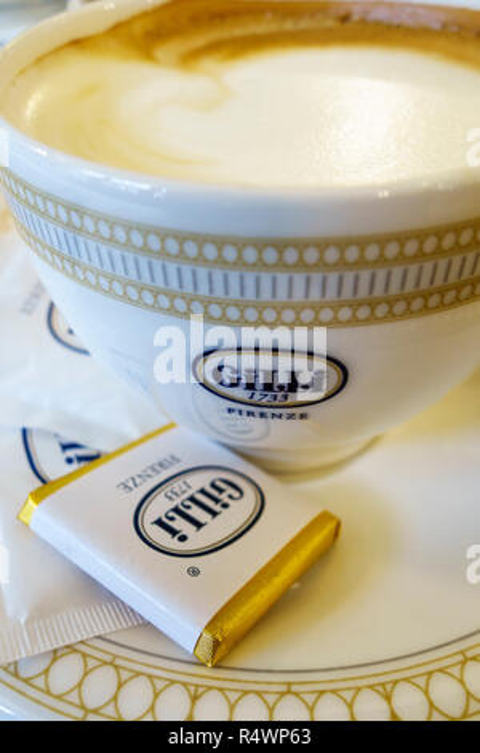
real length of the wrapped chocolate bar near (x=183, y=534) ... 4.0 centimetres.
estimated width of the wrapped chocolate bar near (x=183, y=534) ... 2.7 centimetres.
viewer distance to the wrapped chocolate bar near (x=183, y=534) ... 14.7 centimetres.
